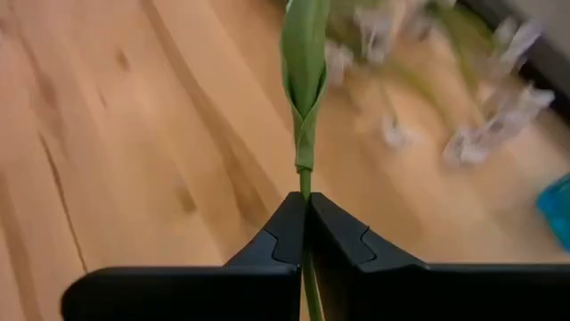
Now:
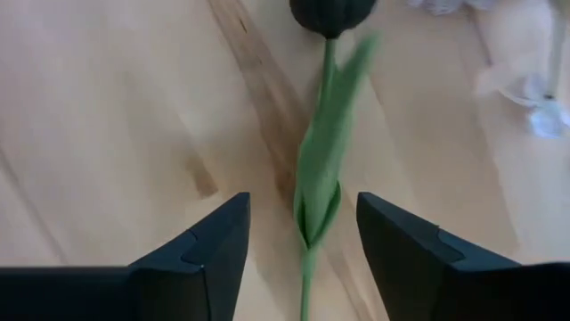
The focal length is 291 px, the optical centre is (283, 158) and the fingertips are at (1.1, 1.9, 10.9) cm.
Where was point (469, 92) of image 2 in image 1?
[352, 130]
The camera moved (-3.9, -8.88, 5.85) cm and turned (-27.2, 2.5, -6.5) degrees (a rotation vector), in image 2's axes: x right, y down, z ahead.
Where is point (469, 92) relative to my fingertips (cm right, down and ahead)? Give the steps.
Same point in image 1: (352, 130)
Lens distortion: small
Corrected for the turn = (352, 130) rotated by (27.2, -2.5, 6.5) degrees = (361, -18)
Parallax in y = -18 - 92 = -110 px
Pixels from centre = -18 - 158 = -176 px
Depth = (focal length * move down - pixels from centre * move ahead) / parallax = (291 * (-8.88) - (-176) * 5.85) / (-110) = (-2584.08 - (-1029.6)) / (-110) = -1554.48 / (-110) = 14.1 cm
Right of the camera ~ 9.2 cm
Down from the camera ~ -3.2 cm
From the fingertips = (right, down, depth) - fingertips = (9.2, -3.2, 14.1) - (1.1, 1.9, 10.9) = (8.1, -5.1, 3.2) cm
Between the fingers? no
